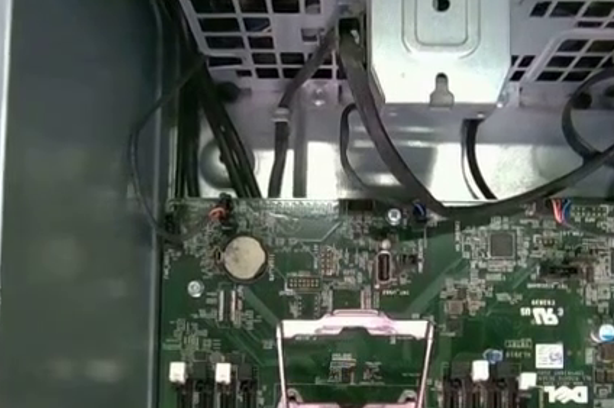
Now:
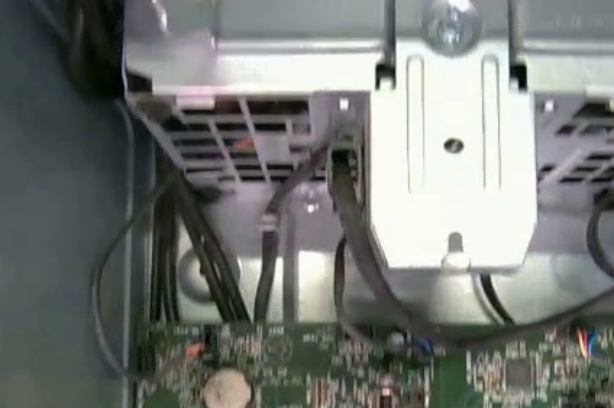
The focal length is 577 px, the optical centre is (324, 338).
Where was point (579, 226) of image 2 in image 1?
[557, 119]
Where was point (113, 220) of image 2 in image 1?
[146, 98]
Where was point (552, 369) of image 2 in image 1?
[531, 240]
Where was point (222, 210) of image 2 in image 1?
[239, 108]
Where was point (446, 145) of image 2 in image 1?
[435, 2]
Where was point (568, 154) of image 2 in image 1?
[544, 43]
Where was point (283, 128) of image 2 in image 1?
[296, 7]
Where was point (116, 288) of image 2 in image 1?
[148, 159]
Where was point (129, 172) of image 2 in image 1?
[159, 64]
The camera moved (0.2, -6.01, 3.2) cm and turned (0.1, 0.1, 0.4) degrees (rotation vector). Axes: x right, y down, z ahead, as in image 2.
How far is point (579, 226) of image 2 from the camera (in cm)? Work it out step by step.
Same point in image 1: (557, 119)
Lens distortion: small
Corrected for the turn = (557, 119) rotated by (-0.1, -0.1, -0.4) degrees = (554, 119)
Disparity in y = 119 - 226 = -107 px
Pixels from centre = 119 - 338 = -219 px
Depth = (focal length * move down - pixels from centre * move ahead) / disparity = (577 * (-6.01) - (-219) * 3.2) / (-107) = (-3467.77 - (-700.8)) / (-107) = -2766.97 / (-107) = 25.9 cm
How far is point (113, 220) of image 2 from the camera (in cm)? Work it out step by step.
Same point in image 1: (146, 98)
Lens distortion: small
Corrected for the turn = (146, 98) rotated by (-0.1, -0.1, -0.4) degrees = (143, 100)
Disparity in y = 100 - 220 = -120 px
Pixels from centre = 100 - 338 = -238 px
Depth = (focal length * move down - pixels from centre * move ahead) / disparity = (577 * (-6.01) - (-238) * 3.2) / (-120) = (-3467.77 - (-761.6)) / (-120) = -2706.17 / (-120) = 22.6 cm
